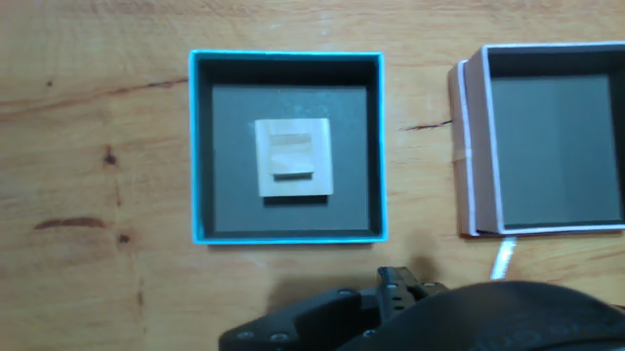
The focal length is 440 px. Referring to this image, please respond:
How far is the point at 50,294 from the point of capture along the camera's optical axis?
15.54 inches

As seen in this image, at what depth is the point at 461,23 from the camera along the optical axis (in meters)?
0.418

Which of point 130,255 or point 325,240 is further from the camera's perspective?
point 130,255

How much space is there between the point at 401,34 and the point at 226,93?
17.3cm

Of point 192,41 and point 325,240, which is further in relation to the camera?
point 192,41

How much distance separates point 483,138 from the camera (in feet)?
1.139

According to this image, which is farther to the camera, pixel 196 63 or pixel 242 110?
pixel 242 110

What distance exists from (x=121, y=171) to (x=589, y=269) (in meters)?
0.440

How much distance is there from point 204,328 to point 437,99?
30.0 centimetres

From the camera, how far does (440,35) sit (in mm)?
417

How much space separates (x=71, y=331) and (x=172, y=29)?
0.941 feet

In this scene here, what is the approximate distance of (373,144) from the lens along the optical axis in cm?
37.0

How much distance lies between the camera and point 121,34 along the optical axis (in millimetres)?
406

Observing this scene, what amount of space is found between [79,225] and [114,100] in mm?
117

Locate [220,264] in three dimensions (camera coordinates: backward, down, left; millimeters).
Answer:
(-402, 80, 89)

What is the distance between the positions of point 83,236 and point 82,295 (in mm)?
53

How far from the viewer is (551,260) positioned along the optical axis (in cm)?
41.1

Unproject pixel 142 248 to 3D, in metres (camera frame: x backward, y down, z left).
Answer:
(-0.400, 0.064, 0.159)

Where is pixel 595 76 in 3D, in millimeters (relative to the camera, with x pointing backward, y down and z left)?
(-411, -94, -256)

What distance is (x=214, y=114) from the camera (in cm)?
39.9

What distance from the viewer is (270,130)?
0.340 m
